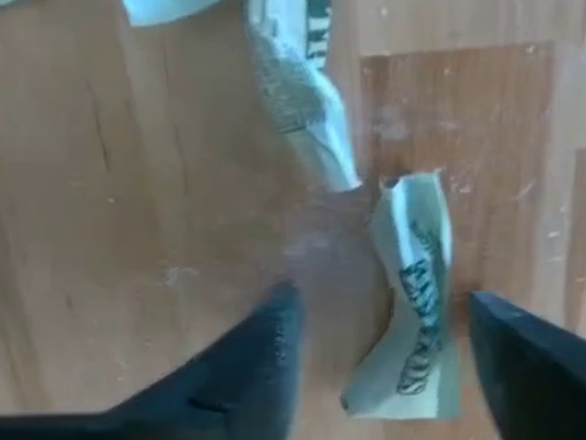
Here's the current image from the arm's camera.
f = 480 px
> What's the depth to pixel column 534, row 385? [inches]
approximately 2.9 in
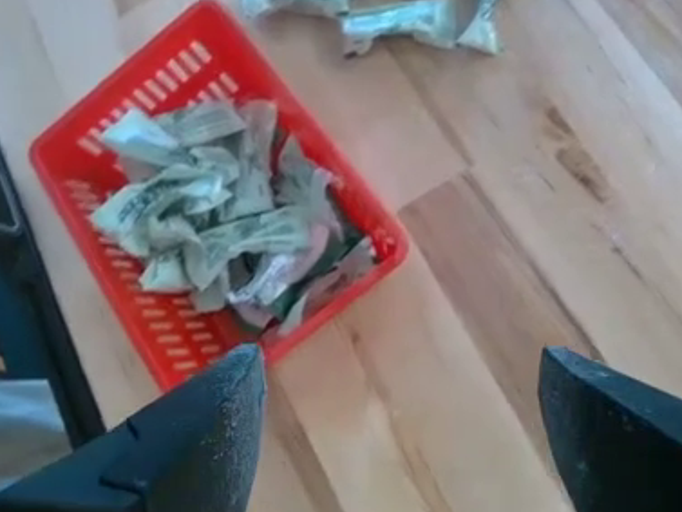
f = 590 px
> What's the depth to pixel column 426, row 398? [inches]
approximately 10.3 in
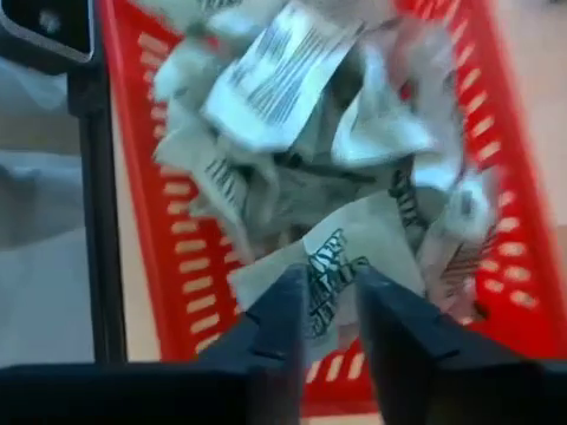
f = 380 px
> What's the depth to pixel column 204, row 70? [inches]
approximately 4.6 in
